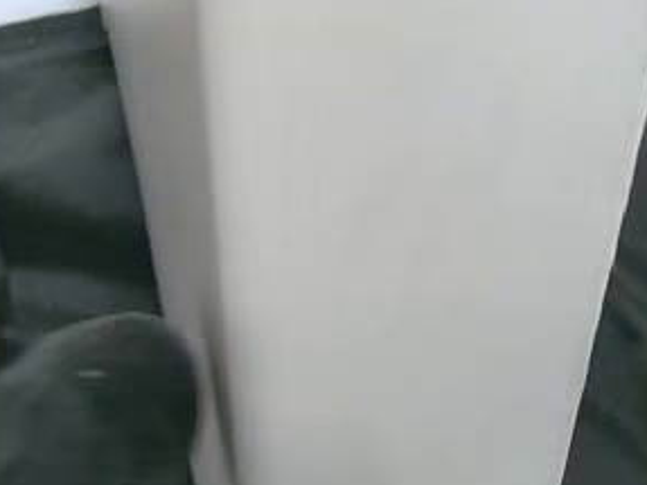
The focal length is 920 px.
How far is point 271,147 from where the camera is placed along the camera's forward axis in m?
0.080

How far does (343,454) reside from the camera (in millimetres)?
101

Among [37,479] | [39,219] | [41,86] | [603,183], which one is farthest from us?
[41,86]

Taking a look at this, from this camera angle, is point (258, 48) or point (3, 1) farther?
point (3, 1)

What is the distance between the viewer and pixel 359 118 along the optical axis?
0.264ft

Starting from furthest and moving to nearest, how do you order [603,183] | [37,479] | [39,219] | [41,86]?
[41,86] > [39,219] > [603,183] > [37,479]

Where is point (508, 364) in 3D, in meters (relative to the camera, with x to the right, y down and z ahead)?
(0.020, 0.013, 0.100)

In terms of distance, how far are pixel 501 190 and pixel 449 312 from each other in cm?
1.4

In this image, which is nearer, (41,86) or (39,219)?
(39,219)

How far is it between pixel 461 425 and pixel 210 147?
0.044m

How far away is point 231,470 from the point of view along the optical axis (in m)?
0.103

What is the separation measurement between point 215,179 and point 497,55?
0.088ft

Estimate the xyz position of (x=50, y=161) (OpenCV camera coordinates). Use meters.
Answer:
(-0.120, -0.035, 0.406)

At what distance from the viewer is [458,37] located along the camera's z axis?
0.257 ft

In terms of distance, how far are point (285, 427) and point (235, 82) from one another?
1.52 inches

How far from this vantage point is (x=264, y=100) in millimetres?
78

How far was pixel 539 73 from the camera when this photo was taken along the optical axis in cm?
8.2

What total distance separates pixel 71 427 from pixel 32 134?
1.240 ft

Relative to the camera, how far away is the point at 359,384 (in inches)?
3.77

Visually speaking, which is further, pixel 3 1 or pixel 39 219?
pixel 3 1

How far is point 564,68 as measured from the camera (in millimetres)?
82

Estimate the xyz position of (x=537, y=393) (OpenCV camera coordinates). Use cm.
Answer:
(2.4, 1.7, 10.4)
